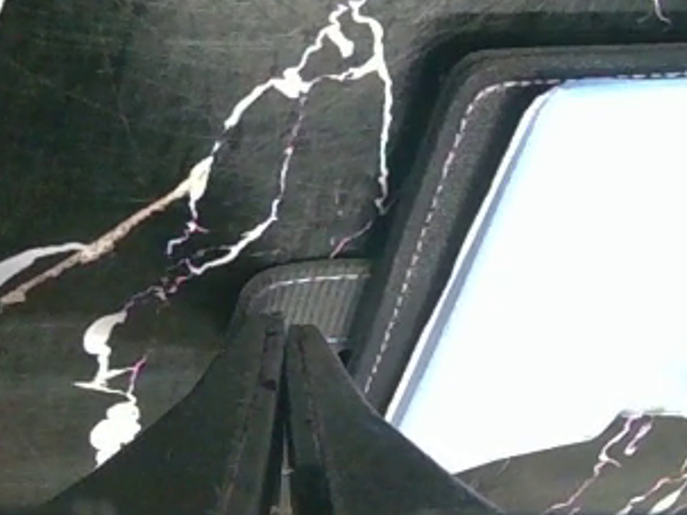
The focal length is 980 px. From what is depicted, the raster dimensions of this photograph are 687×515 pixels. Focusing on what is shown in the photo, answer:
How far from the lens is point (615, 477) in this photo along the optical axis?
0.263 m

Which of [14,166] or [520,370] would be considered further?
[520,370]

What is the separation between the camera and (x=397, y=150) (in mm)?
145

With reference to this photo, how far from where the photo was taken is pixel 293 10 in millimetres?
120

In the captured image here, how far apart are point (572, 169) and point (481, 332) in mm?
38

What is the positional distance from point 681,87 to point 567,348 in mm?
62

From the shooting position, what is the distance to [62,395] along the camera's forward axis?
0.158 metres

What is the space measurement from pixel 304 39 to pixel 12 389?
0.240 ft

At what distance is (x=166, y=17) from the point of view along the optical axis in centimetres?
11.5

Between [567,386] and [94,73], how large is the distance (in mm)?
123

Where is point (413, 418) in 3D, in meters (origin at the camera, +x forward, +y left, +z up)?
(0.186, -0.013, -0.030)

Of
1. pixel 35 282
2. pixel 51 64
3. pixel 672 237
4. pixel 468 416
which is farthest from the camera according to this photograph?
pixel 468 416

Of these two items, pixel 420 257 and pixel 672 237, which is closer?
pixel 420 257

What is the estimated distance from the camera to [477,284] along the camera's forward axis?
16.1 cm

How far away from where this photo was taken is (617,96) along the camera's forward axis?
13.8 centimetres

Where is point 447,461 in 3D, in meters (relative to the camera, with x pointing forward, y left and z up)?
(0.208, -0.022, -0.042)

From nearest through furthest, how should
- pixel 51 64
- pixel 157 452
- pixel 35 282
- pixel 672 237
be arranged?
pixel 157 452 → pixel 51 64 → pixel 35 282 → pixel 672 237

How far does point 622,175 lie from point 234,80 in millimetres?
64

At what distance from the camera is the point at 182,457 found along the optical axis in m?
0.091

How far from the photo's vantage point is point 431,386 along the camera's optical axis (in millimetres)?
180

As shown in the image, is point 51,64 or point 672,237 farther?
point 672,237

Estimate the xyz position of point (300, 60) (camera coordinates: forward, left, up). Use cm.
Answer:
(12.6, 0.6, 2.6)
